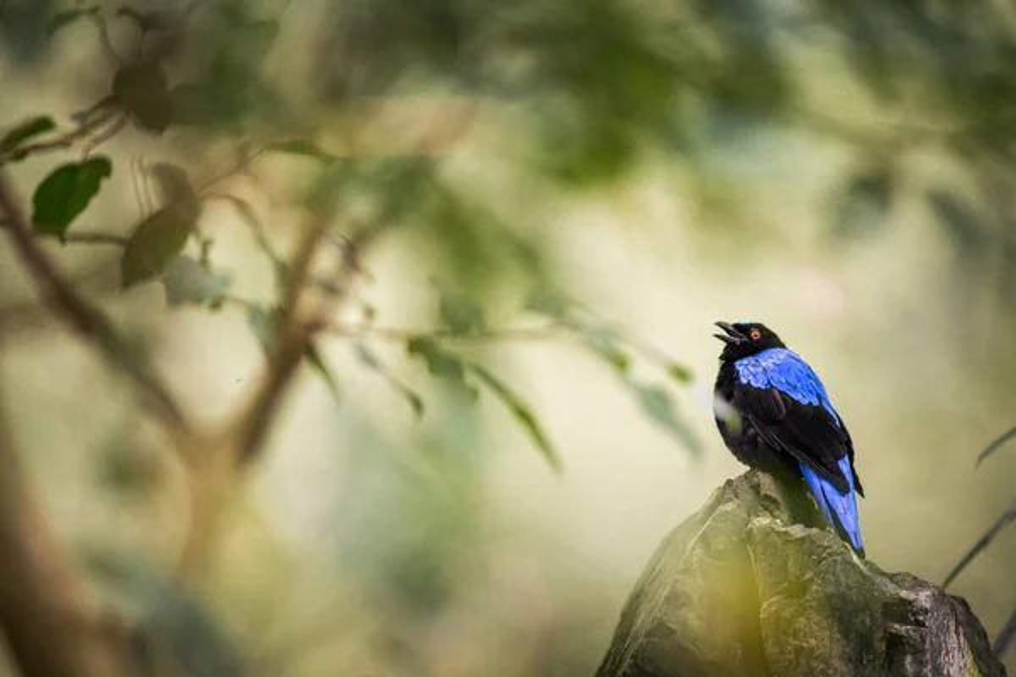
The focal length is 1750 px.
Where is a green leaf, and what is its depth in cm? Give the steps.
Position in the image: (519, 413)
Edge pixels: (471, 363), (561, 466)
Span in pixels = sqrt((561 - 471)**2 + (466 - 363)**2) = 137 px
Physical span ~ 9.0 cm
Depth = focal length * physical span / span in pixels = 1750 * 9.0 / 137 = 115.0 cm
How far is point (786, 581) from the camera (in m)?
1.142
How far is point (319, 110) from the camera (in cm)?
138.6
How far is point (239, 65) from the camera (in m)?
1.203
